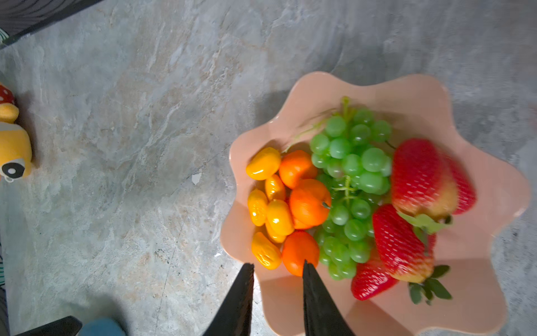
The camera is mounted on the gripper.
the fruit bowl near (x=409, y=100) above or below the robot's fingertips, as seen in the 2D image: above
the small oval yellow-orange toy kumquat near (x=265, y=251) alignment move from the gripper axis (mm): left: 9 / down: 80
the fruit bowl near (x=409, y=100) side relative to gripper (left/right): right
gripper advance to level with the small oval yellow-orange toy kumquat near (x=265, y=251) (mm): 82
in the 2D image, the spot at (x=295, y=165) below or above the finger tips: above
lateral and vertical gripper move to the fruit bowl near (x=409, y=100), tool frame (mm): right: 119 / up: 61
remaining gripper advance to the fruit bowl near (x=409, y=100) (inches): 4
